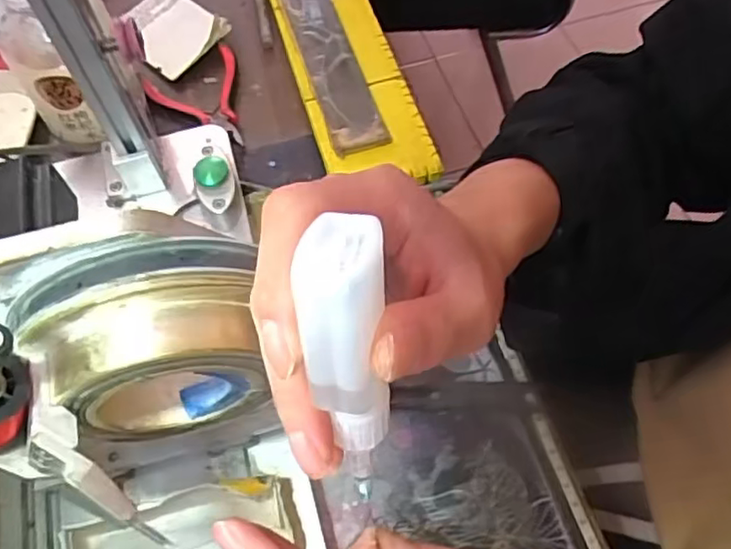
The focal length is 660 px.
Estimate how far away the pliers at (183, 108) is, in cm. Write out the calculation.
Edges: (141, 80), (237, 80)
Real size across the line of sight ~ 7.7 cm
Size in the image = 237 - 141 = 96 px
Distance = focal length * real size / size in the image = 660 * 7.7 / 96 = 52.9 cm
